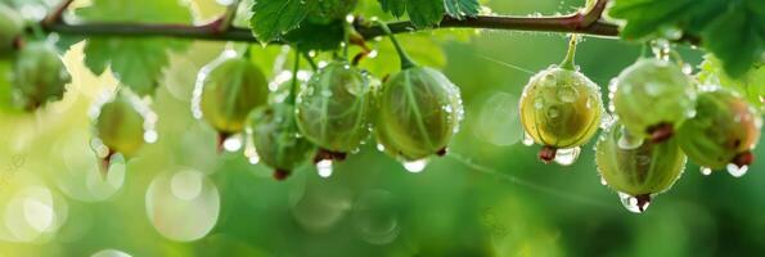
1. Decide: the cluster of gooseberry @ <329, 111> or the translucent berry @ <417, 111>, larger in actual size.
the cluster of gooseberry
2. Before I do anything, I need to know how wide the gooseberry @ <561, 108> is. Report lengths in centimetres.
1.7 cm
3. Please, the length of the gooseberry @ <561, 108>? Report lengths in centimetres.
2.5 cm
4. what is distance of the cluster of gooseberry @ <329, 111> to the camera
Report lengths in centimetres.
33.9 cm
